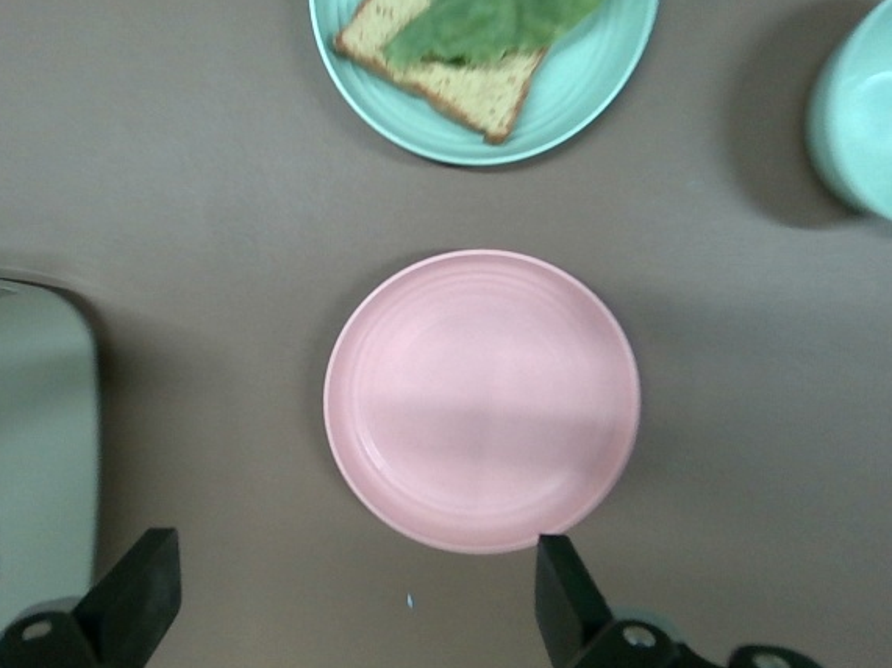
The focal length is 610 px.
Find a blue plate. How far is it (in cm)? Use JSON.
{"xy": [588, 66], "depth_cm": 36.0}
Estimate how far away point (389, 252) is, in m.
0.39
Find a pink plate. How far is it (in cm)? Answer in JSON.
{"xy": [480, 405], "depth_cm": 40.6}
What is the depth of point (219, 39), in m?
0.38
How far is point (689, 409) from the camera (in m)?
0.40
